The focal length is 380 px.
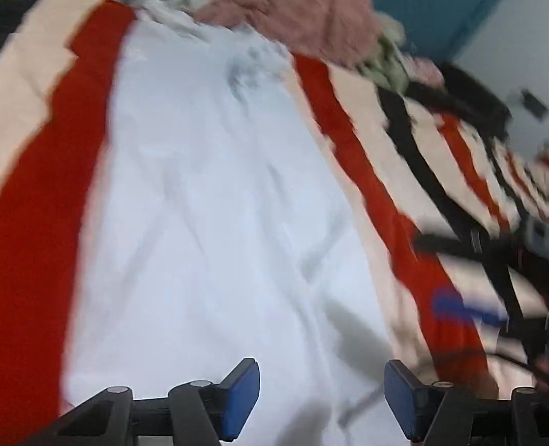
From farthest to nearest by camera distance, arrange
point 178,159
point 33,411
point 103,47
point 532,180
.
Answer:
point 532,180 → point 103,47 → point 178,159 → point 33,411

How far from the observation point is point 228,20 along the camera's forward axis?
3.790 feet

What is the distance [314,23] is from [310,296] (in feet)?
3.704

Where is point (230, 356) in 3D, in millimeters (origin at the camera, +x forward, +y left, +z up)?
(208, 26, -75)

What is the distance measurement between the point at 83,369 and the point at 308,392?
5.22 inches

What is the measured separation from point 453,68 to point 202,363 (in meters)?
2.209

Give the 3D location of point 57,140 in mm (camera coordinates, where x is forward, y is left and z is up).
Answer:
(284, 187, 76)

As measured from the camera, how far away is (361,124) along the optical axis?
25.55 inches

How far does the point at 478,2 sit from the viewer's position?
1.736m

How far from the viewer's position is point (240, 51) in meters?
0.620

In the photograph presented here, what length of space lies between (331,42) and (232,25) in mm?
343

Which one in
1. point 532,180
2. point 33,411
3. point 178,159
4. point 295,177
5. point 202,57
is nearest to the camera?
point 33,411

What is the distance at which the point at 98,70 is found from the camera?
0.393 m

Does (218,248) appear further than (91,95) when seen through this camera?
No

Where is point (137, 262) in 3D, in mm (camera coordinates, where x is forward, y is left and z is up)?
(233, 88, -23)

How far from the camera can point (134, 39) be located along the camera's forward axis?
1.623 feet

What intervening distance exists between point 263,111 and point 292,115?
48 millimetres

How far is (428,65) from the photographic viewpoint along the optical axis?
5.537ft

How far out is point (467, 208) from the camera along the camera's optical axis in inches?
24.23

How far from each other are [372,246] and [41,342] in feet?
1.033

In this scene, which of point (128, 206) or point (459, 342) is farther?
point (459, 342)

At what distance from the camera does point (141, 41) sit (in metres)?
0.496
